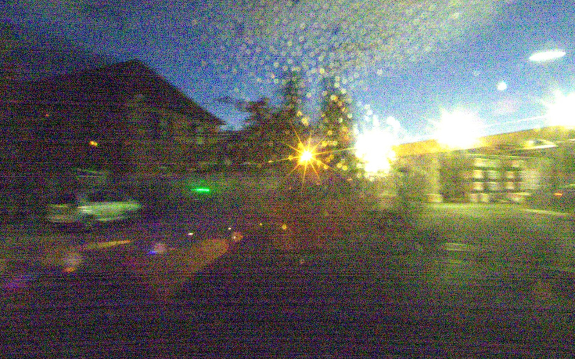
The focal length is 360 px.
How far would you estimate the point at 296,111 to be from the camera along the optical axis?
9242mm

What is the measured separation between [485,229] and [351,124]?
18.1ft

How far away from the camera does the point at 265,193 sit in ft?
53.2

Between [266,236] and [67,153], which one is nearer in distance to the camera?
[266,236]

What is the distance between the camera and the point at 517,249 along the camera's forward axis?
29.5ft

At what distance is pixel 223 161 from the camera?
25767 millimetres

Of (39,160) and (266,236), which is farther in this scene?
(39,160)

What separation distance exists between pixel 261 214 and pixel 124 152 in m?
9.82

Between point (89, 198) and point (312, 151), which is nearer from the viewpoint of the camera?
point (312, 151)

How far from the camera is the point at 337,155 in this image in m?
10.9

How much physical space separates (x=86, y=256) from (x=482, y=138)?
163 ft

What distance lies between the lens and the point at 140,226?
48.5 ft

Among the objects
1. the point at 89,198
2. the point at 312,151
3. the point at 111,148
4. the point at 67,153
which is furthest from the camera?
the point at 67,153

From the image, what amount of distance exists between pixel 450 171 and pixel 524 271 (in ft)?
183

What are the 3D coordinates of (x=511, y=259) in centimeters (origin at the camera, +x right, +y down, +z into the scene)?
(481, 167, 793)

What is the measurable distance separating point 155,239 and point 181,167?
14.1m

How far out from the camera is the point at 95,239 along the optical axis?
11822mm

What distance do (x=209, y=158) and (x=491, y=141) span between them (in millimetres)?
36952

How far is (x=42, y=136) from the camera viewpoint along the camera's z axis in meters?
22.9

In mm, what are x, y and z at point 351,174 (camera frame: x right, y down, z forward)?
(2204, -171, 12648)

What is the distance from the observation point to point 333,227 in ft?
34.5

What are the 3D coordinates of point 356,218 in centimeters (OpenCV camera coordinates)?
(232, 127, 1230)

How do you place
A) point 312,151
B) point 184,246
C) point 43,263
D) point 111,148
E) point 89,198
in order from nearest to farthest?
point 43,263 < point 184,246 < point 312,151 < point 89,198 < point 111,148
